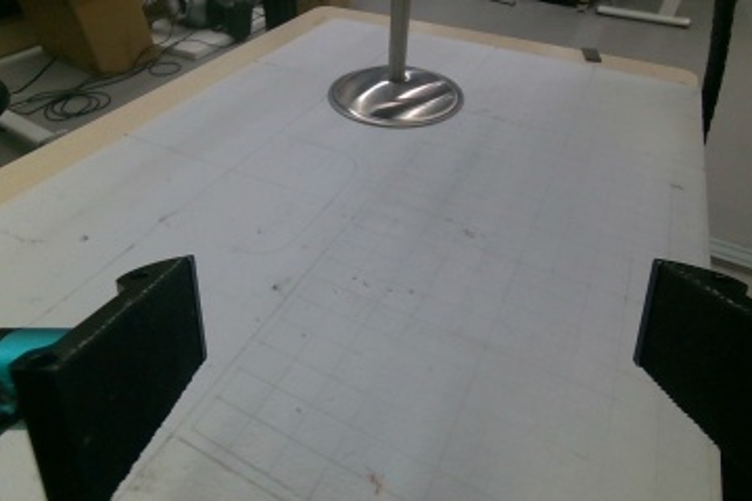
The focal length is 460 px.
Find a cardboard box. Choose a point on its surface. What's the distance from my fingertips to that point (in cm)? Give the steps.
Where the fingertips would meet: at (412, 280), depth ≈ 11.4 cm
Cardboard box: at (92, 32), depth ≈ 191.9 cm
Forward = object depth - fingertip depth = 191.9 - 11.4 = 180.5 cm
Right of the fingertips ≈ -121.0 cm
Down from the fingertips ≈ -94.0 cm
Straight-line distance = sqrt(forward^2 + right^2 + down^2) = sqrt(180.5^2 + (-121.0)^2 + (-94.0)^2) = 236.8 cm
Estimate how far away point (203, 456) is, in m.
0.219
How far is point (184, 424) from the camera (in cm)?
23.0
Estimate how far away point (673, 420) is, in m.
0.236
